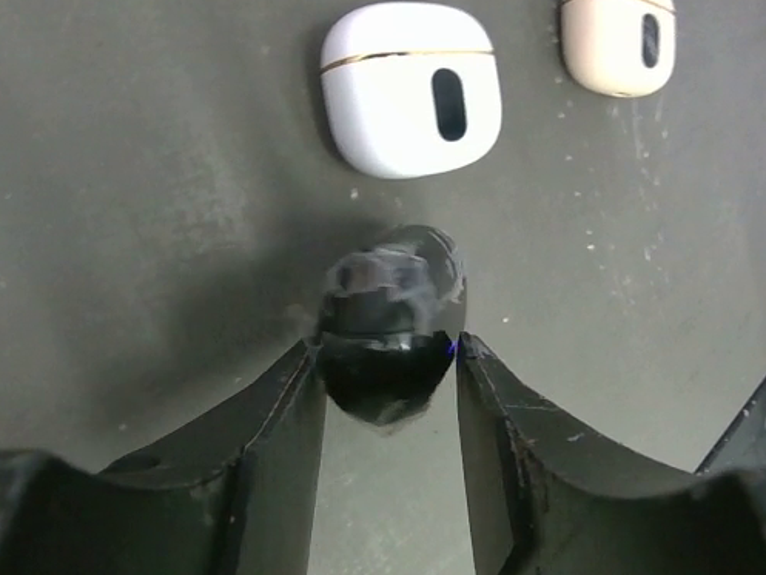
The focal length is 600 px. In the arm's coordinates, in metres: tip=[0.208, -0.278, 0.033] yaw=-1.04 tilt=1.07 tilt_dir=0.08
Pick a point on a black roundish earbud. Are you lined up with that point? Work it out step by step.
Black roundish earbud: pixel (393, 312)
Where the gripper would land, going straight down: (389, 351)
Error right in the image ≈ -0.016 m
Error up in the image ≈ 0.010 m
Image right, in the arm's axes = (cos(yaw), sin(yaw)) = (cos(-1.04), sin(-1.04)) = (0.506, -0.862)
Image up, in the arm's axes = (-sin(yaw), cos(yaw)) = (0.862, 0.506)
Move = error right × image right + error up × image up = -0.016 × (0.506, -0.862) + 0.010 × (0.862, 0.506) = (0.001, 0.019) m
New position = tip + move = (0.208, -0.278) + (0.001, 0.019) = (0.209, -0.259) m
Distance to move = √(0.001² + 0.019²) = 0.019 m
Lined up (within 0.02 m)? 0.019 < 0.02, so yes
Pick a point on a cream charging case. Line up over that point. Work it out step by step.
Cream charging case: pixel (410, 68)
Where the gripper would land, going straight down: (389, 351)
Error right in the image ≈ 0.004 m
Error up in the image ≈ 0.070 m
Image right, in the arm's axes = (cos(yaw), sin(yaw)) = (cos(-1.04), sin(-1.04)) = (0.506, -0.862)
Image up, in the arm's axes = (-sin(yaw), cos(yaw)) = (0.862, 0.506)
Move = error right × image right + error up × image up = 0.004 × (0.506, -0.862) + 0.070 × (0.862, 0.506) = (0.062, 0.032) m
New position = tip + move = (0.208, -0.278) + (0.062, 0.032) = (0.270, -0.246) m
Distance to move = √(0.062² + 0.032²) = 0.070 m
Lined up before the move (within 0.02 m)? 0.070 ≥ 0.02, so no
